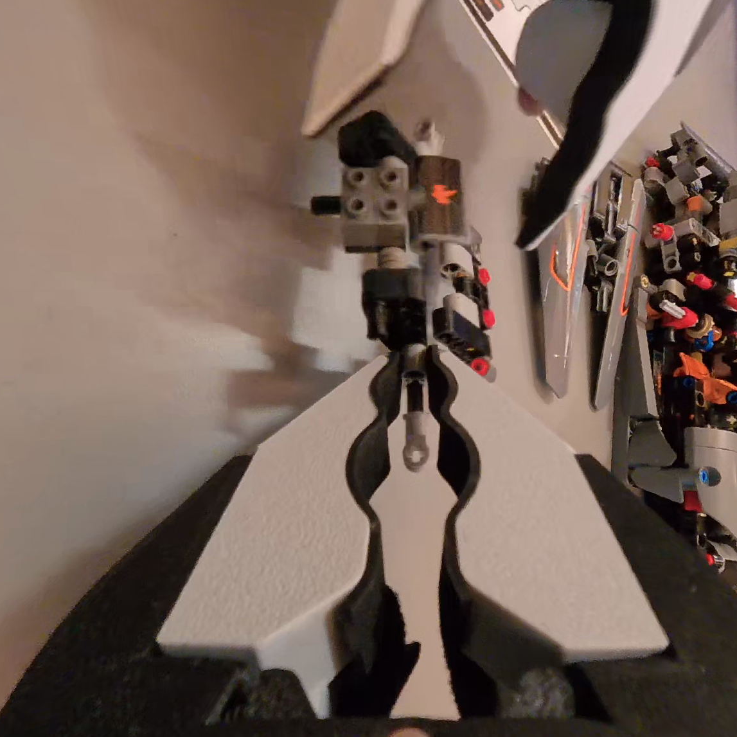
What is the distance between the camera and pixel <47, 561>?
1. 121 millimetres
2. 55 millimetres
1

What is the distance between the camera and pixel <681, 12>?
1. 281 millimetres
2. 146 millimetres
2

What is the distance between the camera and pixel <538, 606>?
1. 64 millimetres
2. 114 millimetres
1

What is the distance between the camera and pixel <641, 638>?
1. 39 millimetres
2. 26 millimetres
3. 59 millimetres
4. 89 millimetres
3

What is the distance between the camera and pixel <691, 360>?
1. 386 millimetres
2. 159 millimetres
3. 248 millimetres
3

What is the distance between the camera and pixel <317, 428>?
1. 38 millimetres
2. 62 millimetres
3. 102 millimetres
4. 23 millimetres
3

